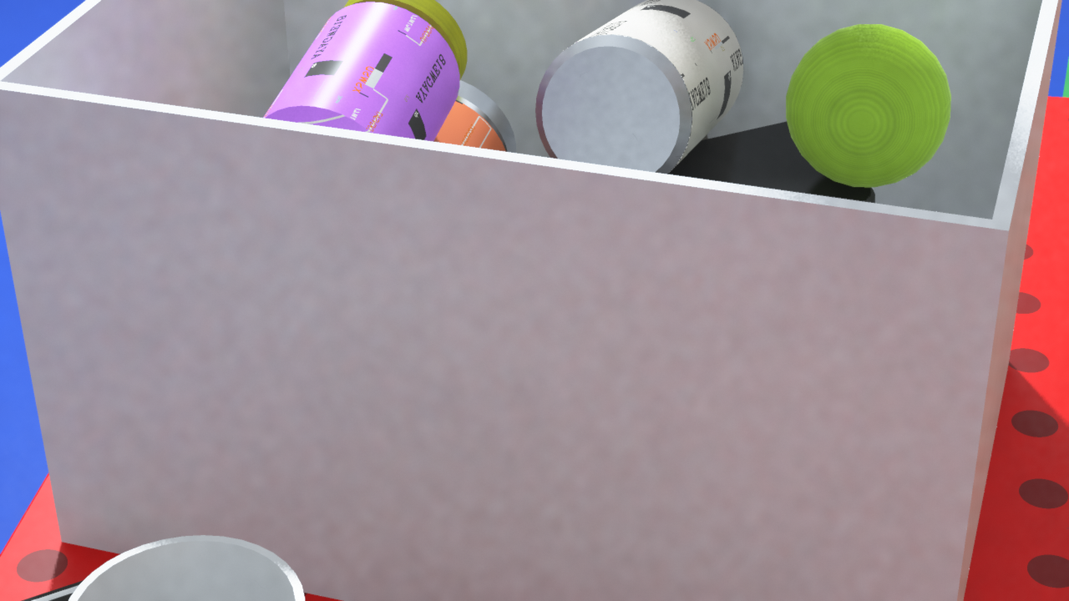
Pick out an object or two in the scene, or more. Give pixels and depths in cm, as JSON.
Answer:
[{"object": "can", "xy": [640, 88], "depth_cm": 77.0}]

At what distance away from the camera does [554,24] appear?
91.7 cm

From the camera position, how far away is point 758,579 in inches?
28.52

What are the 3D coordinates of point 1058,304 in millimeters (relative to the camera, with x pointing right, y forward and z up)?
(271, 987, -2)

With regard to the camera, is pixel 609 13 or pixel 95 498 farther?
pixel 609 13

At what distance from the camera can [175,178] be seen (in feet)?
2.330

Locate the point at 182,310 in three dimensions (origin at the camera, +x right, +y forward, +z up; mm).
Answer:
(-137, 743, -4)

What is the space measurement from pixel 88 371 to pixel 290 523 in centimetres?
10.3

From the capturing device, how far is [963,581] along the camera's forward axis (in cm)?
74.7

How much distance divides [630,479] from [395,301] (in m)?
0.111

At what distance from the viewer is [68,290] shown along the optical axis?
29.75 inches

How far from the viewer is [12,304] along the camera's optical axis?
8.703ft

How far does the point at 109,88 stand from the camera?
80.1 centimetres

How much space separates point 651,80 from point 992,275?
0.193 meters

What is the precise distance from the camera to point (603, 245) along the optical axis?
668mm

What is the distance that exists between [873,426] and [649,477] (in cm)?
9.0

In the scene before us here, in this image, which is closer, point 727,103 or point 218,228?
point 218,228

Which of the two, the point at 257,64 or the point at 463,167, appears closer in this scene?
the point at 463,167
